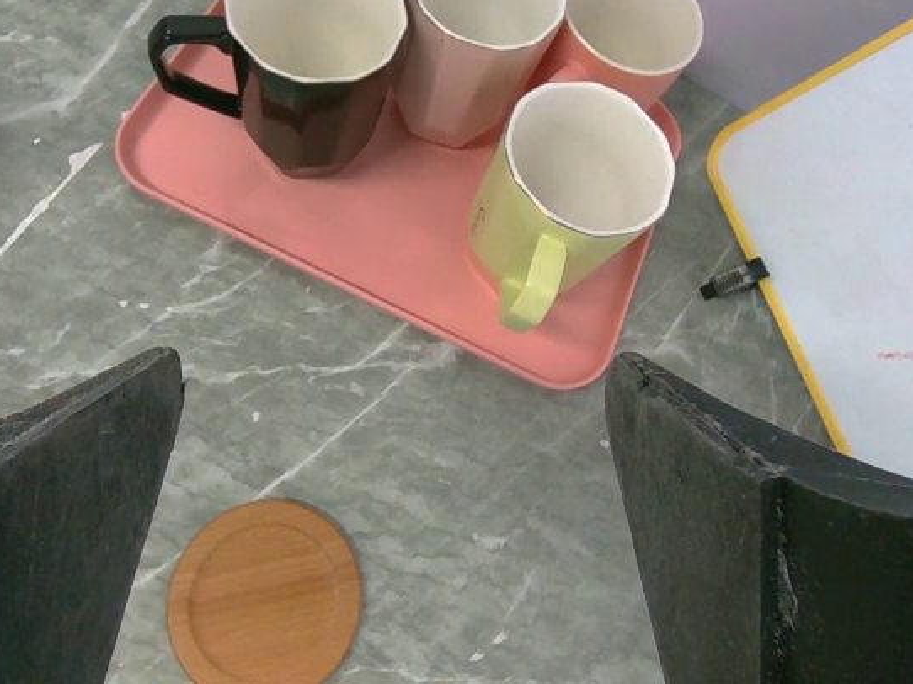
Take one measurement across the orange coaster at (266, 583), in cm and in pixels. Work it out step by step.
Real size ≈ 8.9 cm
Edge pixels: (169, 592), (361, 592)
Apparent size = 361 - 169 = 192 px
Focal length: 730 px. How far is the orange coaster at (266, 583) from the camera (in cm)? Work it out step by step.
Distance from the camera = focal length × real size / apparent size = 730 × 8.9 / 192 = 33.8 cm
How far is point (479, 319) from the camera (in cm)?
41.8
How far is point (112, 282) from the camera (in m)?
0.389
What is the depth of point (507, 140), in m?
0.329
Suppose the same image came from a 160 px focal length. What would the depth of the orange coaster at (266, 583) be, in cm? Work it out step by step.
Distance from the camera = focal length × real size / apparent size = 160 × 8.9 / 192 = 7.4 cm
